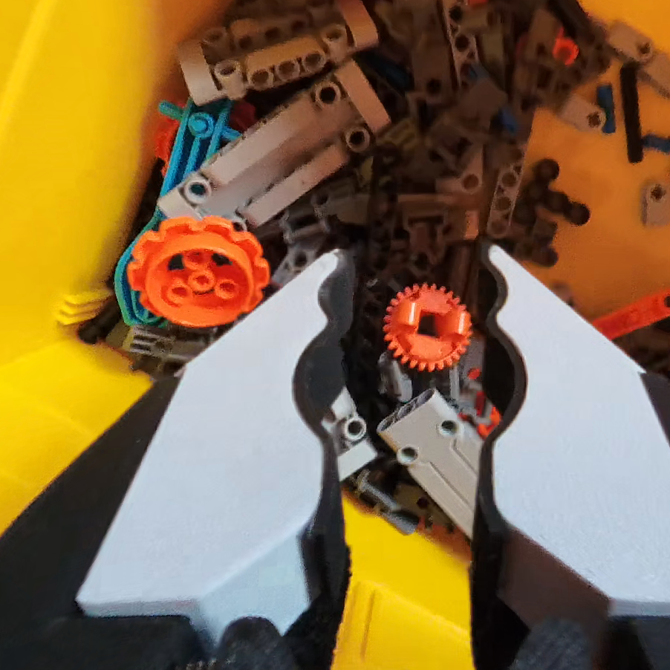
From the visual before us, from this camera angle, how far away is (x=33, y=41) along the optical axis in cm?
14.1

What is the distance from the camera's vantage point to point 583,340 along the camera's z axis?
96mm

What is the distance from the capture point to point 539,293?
11.0 centimetres

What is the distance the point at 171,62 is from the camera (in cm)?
18.7

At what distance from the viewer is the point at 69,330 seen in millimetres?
225

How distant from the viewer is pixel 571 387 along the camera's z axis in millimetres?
87

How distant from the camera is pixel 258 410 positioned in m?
0.091

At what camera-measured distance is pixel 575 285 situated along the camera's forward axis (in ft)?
0.657

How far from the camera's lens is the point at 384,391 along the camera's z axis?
0.205 m

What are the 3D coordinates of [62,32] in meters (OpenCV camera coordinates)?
(-0.061, -0.071, 0.145)
